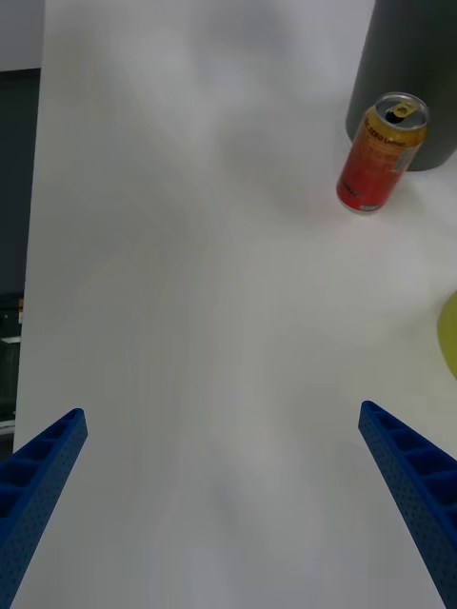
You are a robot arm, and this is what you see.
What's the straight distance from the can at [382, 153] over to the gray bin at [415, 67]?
about 10.3 cm
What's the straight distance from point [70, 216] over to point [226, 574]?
about 40.3 cm
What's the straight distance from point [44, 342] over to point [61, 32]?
about 53.6 cm
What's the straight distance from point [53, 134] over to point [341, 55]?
about 47.1 cm
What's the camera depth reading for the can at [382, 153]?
about 37.9 cm
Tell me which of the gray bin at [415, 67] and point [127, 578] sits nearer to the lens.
point [127, 578]
